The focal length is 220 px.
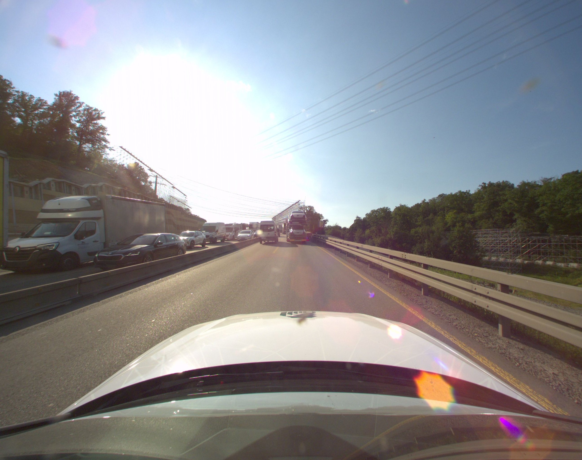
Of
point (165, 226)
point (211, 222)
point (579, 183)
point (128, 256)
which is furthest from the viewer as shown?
point (579, 183)

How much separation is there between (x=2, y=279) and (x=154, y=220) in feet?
23.5

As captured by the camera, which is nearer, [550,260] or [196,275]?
[196,275]

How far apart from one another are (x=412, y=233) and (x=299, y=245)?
71491 millimetres

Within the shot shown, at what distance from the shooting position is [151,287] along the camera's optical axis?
5936mm

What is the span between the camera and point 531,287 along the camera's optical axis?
45.2 metres

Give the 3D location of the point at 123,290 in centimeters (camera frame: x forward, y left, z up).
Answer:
(565, 444, -159)

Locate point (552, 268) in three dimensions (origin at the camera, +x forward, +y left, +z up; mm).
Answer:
(62369, -73606, -11313)

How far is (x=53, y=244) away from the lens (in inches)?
326

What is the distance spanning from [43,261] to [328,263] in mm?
11001

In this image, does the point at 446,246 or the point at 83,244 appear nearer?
the point at 83,244

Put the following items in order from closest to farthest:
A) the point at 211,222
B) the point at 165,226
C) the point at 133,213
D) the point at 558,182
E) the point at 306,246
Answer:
the point at 133,213, the point at 165,226, the point at 306,246, the point at 211,222, the point at 558,182

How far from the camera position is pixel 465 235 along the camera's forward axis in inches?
2462

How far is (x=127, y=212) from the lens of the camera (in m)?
11.8

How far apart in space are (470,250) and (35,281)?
261ft

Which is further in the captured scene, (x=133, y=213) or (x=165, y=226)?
(x=165, y=226)

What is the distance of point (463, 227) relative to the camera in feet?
215

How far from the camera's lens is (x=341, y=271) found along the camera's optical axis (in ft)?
26.2

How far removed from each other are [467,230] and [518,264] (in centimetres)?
2348

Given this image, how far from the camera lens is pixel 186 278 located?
7030mm

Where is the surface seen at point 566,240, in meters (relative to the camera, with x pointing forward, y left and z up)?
(73.96, -92.19, -4.10)

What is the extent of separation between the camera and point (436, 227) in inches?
2761

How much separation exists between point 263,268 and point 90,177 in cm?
9892
